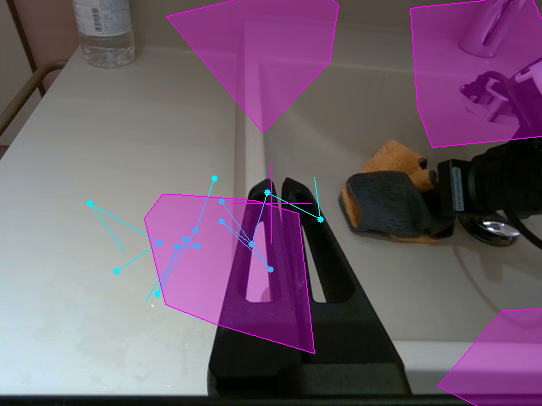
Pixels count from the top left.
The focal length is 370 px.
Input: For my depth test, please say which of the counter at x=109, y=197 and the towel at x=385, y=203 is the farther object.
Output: the towel
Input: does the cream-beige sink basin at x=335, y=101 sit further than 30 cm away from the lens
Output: yes
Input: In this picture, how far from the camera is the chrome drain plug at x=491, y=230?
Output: 43 cm
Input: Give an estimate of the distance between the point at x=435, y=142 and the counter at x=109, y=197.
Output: 40 cm
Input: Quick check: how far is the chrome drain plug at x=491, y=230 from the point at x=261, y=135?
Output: 30 cm
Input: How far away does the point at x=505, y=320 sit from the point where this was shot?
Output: 36 cm
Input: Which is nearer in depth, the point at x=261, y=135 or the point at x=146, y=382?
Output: the point at x=146, y=382
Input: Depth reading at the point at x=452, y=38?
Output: 52 cm
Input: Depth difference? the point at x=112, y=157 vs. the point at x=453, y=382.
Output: 15 cm
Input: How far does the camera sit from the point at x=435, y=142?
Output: 49 cm
